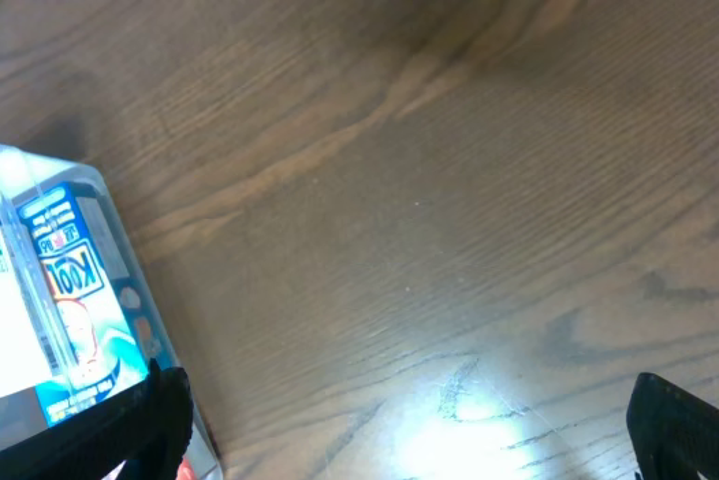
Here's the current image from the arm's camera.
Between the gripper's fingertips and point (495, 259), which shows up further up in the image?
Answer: Point (495, 259).
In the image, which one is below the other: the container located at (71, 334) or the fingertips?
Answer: The fingertips.
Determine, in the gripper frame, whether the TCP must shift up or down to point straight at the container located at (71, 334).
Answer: Down.
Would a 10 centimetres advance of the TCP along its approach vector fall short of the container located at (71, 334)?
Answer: Yes.
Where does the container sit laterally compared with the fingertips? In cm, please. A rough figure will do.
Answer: Left 26 centimetres.
